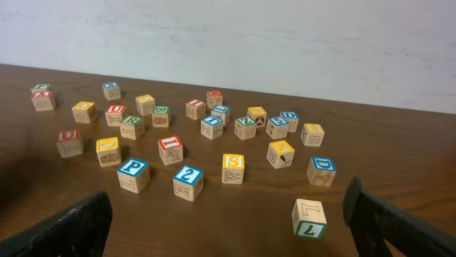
If each object's y is its pixel distance from the top edge of the image, which is farther from zero, the cube near (308, 214) or the yellow block near (108, 143)? Return JSON.
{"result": "the cube"}
For someone being photographed and looking back at this camera, is the yellow block near (108, 143) on their right or left? Return JSON.
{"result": "right"}
If I exchange the positions of the cube near (308, 214) and the yellow block near (108, 143), which way does the yellow block near (108, 143) travel in this photo, right or left? Return JSON.
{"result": "right"}
Starting a slow downward pan at the top of the picture, which would a viewer see before the other: the yellow block near (108, 143) or the cube near (308, 214)? Return JSON.
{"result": "the yellow block"}
Which way, left or right, should the cube near (308, 214) be pushed, as seen from the camera, to bring it to the middle of the picture? Return JSON.
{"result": "left"}
